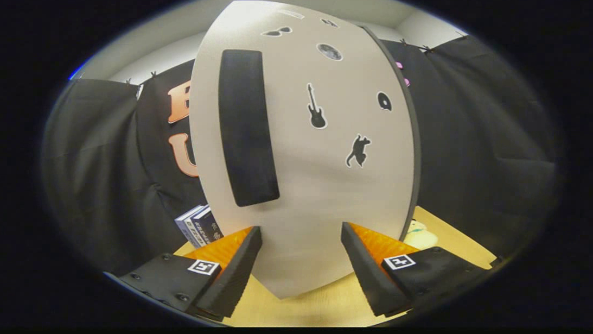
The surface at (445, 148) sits 76.8 centimeters from the camera.
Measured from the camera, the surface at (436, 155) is 79.7 centimeters away.
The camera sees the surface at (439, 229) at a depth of 50.4 centimeters.
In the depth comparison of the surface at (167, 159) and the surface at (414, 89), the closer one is the surface at (414, 89).
